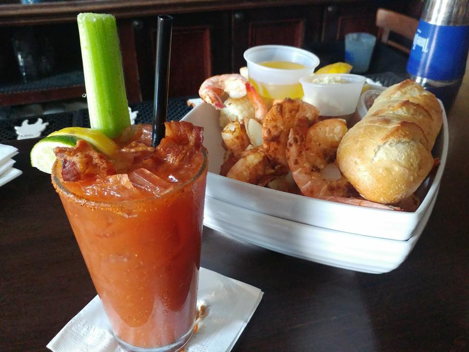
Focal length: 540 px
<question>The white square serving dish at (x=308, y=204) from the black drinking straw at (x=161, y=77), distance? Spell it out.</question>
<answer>fourteen centimetres</answer>
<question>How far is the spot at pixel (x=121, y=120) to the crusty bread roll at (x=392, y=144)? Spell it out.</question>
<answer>twenty centimetres</answer>
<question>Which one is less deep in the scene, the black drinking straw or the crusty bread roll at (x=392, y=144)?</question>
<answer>the black drinking straw</answer>
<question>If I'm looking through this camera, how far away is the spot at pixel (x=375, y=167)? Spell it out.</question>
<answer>forty-one centimetres</answer>
